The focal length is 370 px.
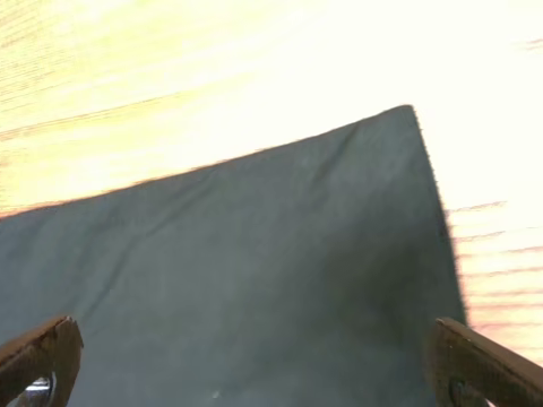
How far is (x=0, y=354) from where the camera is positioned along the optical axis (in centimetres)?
6.6

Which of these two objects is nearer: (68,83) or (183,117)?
(183,117)

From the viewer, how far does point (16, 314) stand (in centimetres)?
32.2

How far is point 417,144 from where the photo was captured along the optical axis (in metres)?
0.22

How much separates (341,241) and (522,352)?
113 millimetres

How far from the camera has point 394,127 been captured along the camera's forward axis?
228 mm

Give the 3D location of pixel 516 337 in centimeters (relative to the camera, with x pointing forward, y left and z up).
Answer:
(20.8, -13.4, -7.4)

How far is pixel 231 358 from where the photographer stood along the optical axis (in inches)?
10.18

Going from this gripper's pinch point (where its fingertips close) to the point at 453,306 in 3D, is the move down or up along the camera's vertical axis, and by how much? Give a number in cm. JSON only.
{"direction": "down", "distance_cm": 2.5}

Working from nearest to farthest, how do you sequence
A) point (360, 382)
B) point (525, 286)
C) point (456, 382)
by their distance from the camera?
point (456, 382) < point (525, 286) < point (360, 382)

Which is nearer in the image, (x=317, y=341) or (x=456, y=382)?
(x=456, y=382)

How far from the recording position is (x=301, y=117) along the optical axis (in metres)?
0.25

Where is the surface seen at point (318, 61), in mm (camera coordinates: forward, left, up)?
(243, -31, 93)

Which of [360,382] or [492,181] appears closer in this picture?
[492,181]

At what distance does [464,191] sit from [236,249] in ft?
0.48

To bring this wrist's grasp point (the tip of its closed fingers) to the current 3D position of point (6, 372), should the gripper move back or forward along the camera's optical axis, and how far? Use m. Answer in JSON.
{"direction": "back", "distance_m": 0.030}

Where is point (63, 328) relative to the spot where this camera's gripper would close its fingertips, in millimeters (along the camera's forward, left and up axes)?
(-10, 44, 4)

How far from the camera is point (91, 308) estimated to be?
296mm

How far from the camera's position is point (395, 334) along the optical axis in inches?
8.92

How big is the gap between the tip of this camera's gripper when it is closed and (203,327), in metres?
0.18

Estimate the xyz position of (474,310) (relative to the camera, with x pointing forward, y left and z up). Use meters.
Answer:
(0.214, -0.115, -0.061)

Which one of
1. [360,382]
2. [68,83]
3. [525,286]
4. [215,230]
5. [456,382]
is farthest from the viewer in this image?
[68,83]

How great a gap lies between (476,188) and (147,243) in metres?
0.23

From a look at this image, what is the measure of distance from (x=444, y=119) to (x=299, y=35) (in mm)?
108

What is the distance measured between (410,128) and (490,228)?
73 mm

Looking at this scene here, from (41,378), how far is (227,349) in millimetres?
195

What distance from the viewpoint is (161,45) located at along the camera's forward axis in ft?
0.92
